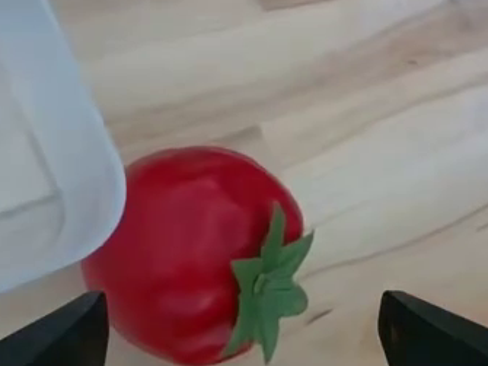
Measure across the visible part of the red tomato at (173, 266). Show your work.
Physical size: about 6.3 cm
Opposite edges: (129, 340), (242, 155)
Size in pixels = sqrt((242 - 129)^2 + (340 - 155)^2) = 217 px
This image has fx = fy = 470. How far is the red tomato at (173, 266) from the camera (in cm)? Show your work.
Depth = focal length * physical size / size in pixels = 470 * 6.3 / 217 = 13.6 cm
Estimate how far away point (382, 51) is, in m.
0.23
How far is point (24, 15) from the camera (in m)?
0.18
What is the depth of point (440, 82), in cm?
24.6
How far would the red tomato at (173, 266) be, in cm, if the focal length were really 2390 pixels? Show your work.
Depth = focal length * physical size / size in pixels = 2390 * 6.3 / 217 = 69.4 cm
